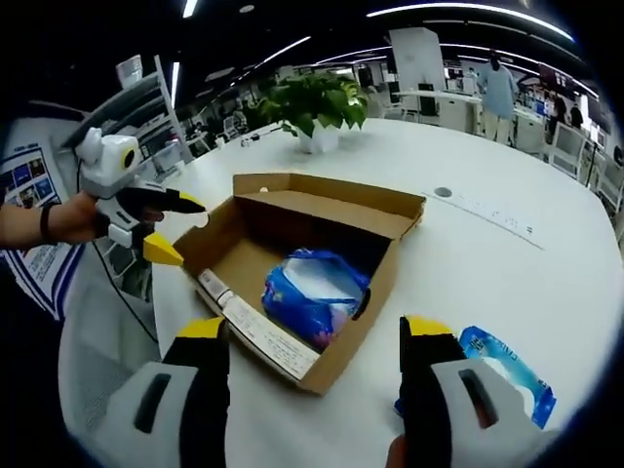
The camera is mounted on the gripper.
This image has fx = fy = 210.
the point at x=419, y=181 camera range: 16.1 inches
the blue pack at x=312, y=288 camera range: 8.0 inches
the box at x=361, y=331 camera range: 6.7 inches
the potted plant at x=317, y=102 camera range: 20.5 inches
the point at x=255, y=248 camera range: 14.0 inches
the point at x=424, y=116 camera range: 136.3 inches
